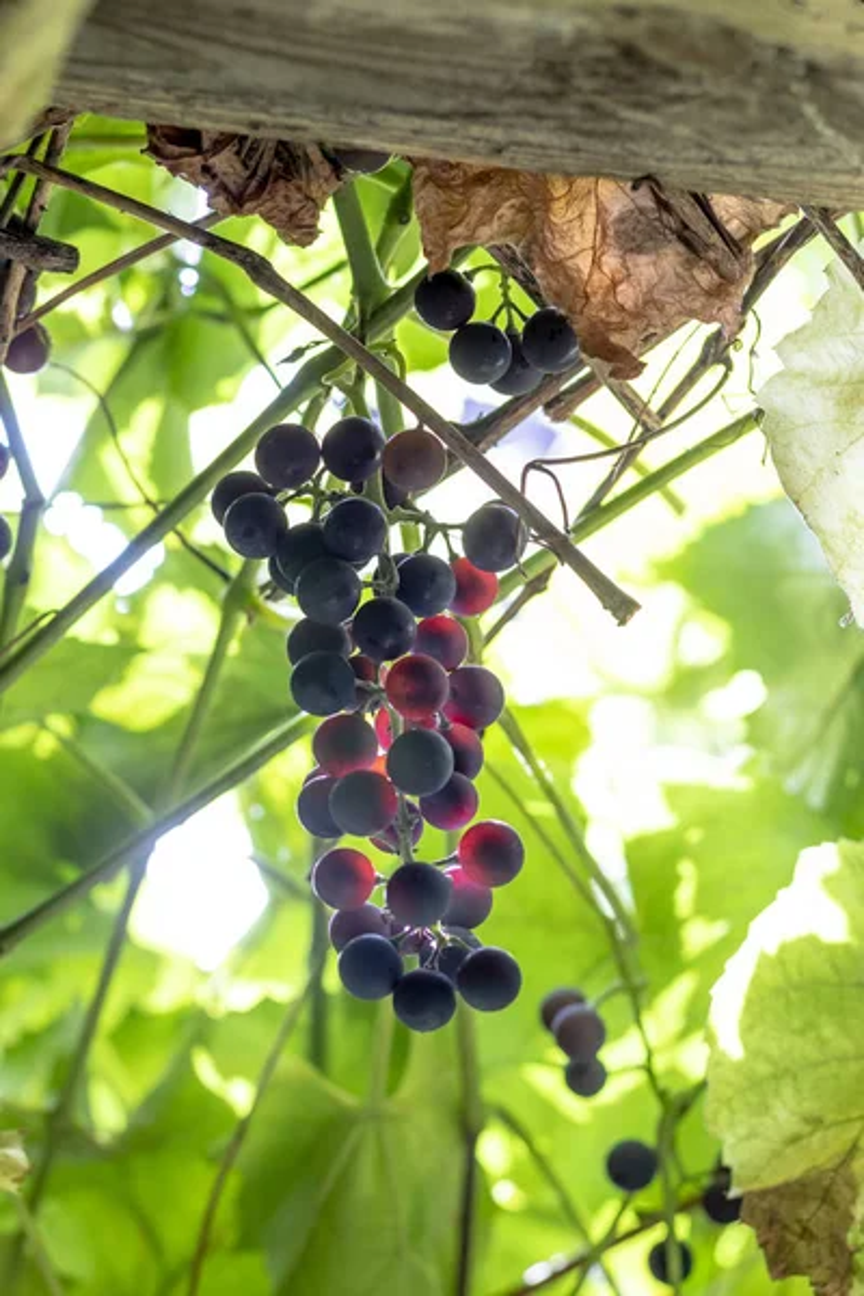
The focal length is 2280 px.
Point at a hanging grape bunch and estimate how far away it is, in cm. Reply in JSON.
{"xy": [389, 705], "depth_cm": 57.6}
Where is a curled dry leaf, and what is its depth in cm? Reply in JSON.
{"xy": [601, 247], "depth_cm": 53.6}
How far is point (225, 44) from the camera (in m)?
0.398
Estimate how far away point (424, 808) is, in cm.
58.4
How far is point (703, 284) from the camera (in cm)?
54.2
